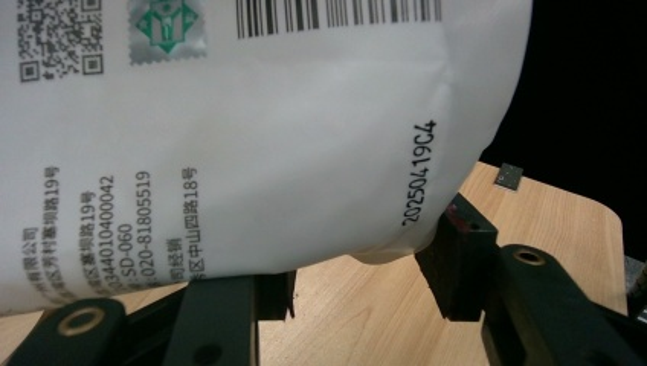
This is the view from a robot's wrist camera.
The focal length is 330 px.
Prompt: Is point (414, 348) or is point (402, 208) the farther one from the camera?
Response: Point (414, 348) is deeper.

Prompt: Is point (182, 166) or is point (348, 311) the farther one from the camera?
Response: Point (348, 311) is deeper.

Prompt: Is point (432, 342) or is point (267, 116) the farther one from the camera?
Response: Point (432, 342) is deeper.

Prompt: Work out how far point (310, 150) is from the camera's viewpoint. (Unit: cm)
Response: Its depth is about 6 cm.

